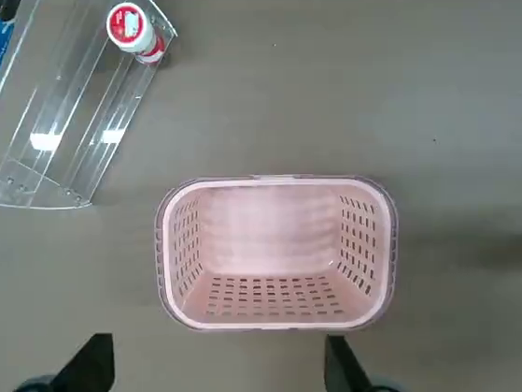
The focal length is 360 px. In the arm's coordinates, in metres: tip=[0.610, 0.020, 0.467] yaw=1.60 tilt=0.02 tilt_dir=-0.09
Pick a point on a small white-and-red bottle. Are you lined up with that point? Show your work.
Small white-and-red bottle: pixel (134, 32)
Spot straight below the gripper: (241, 212)
Gap right in the image ≈ -0.134 m
Gap up in the image ≈ 0.248 m
Image right, in the arm's axes = (cos(yaw), sin(yaw)) = (cos(1.60), sin(1.60)) = (-0.029, 1.000)
Image up, in the arm's axes = (-sin(yaw), cos(yaw)) = (-1.000, -0.029)
Move = gap right * image right + gap up * image up = -0.134 * (-0.029, 1.000) + 0.248 * (-1.000, -0.029) = (-0.244, -0.141) m
Goal = tip + move = (0.610, 0.020) + (-0.244, -0.141) = (0.366, -0.121) m
Length of the move = sqrt((-0.244)^2 + (-0.141)^2) = 0.282 m
Lined up (within 0.02 m)? 0.282 >= 0.02, so no
